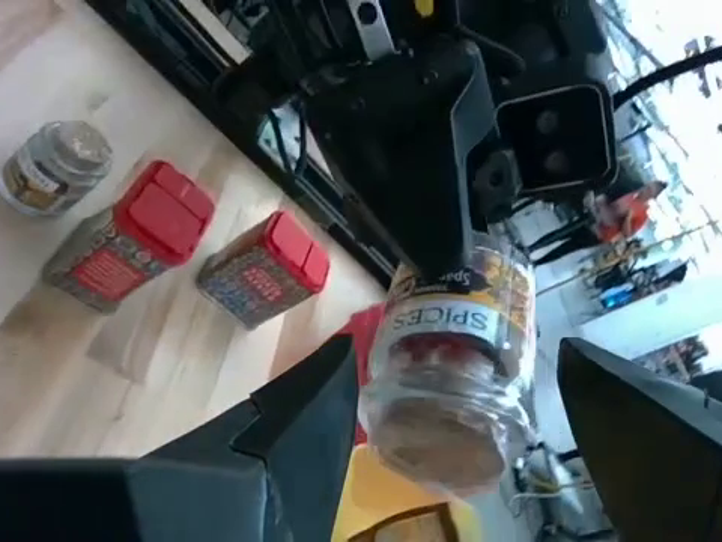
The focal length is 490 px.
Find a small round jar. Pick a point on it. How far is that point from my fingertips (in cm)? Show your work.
Where the fingertips would meet: at (468, 360), depth ≈ 10.9 cm
Small round jar: at (54, 164), depth ≈ 28.7 cm
Forward = object depth - fingertip depth = 28.7 - 10.9 = 17.8 cm
Right of the fingertips ≈ -22.9 cm
Down from the fingertips ≈ -8.5 cm
Distance = √(forward² + right² + down²) = √(17.8² + (-22.9)² + (-8.5)²) = 30.2 cm
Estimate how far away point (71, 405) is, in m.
0.280
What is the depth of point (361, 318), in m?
0.482
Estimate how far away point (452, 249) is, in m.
0.125
